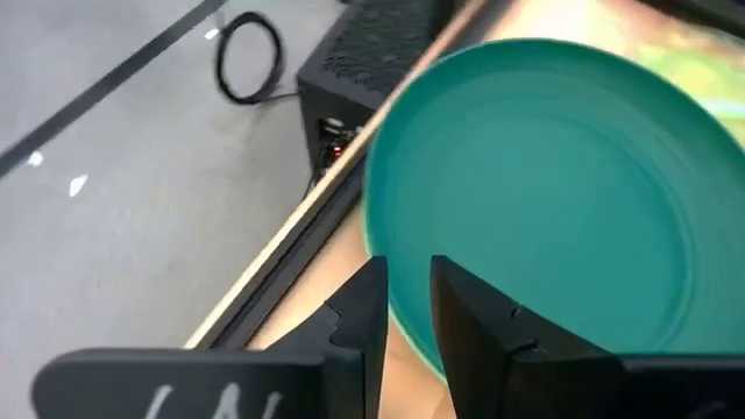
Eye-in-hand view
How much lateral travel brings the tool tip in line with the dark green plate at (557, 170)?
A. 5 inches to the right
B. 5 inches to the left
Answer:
A
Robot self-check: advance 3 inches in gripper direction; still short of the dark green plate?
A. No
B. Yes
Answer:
B
